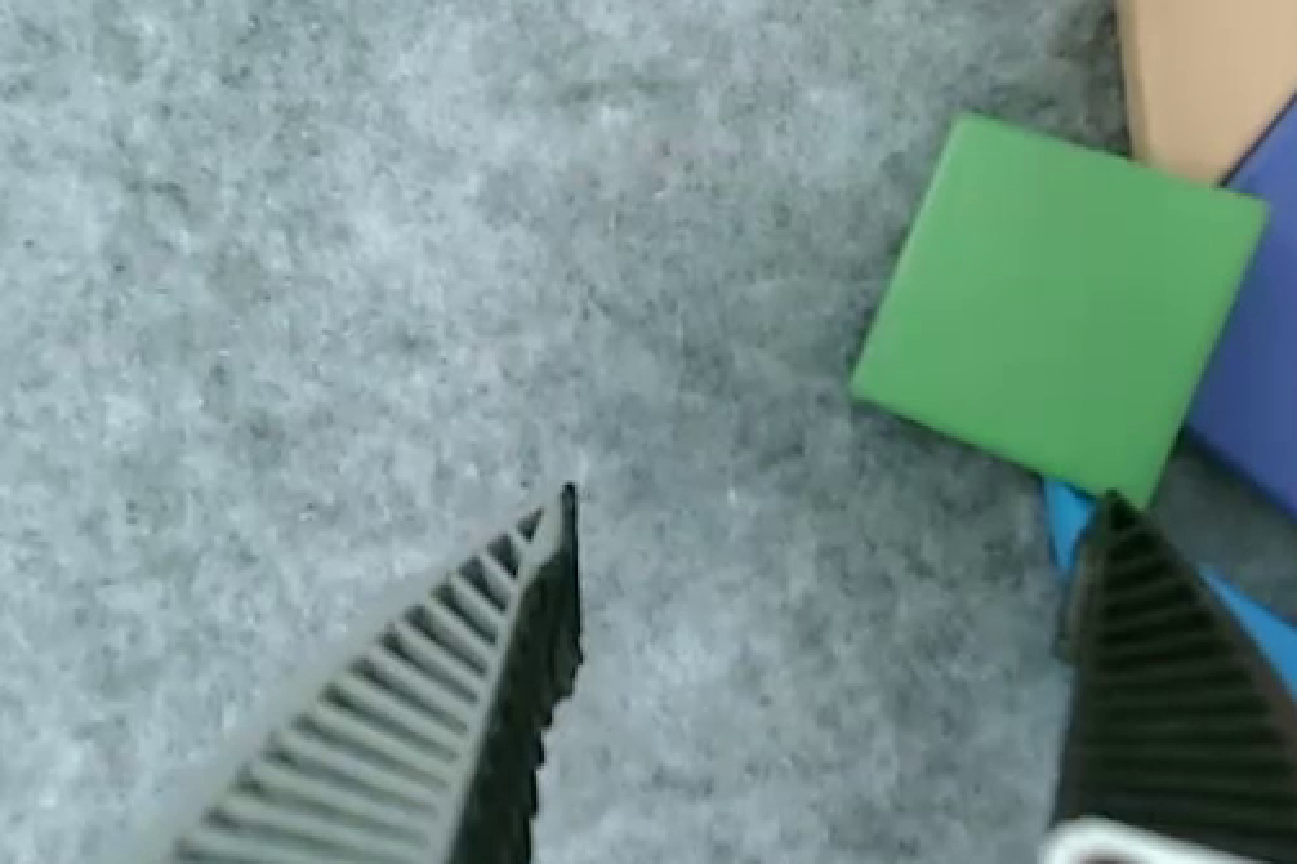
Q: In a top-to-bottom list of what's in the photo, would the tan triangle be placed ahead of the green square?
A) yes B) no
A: A
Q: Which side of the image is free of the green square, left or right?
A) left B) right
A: A
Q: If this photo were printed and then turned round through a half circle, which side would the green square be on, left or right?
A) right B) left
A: B
